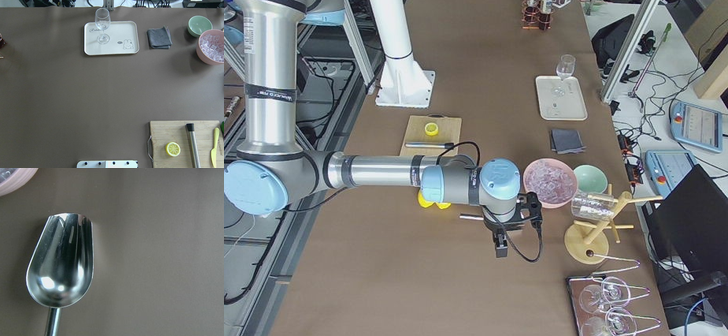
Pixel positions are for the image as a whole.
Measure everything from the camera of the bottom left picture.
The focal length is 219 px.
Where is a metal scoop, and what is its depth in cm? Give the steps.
Position in the image: (61, 260)
Edge pixels: (27, 269), (86, 292)
Span in pixels = sqrt((86 - 27)^2 + (292 - 269)^2) = 63 px
True span ≈ 9.6 cm
Distance from the camera = focal length * true span / span in pixels = 219 * 9.6 / 63 = 33.4 cm
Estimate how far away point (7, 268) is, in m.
0.37
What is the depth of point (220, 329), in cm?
36.5
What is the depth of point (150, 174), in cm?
37.6
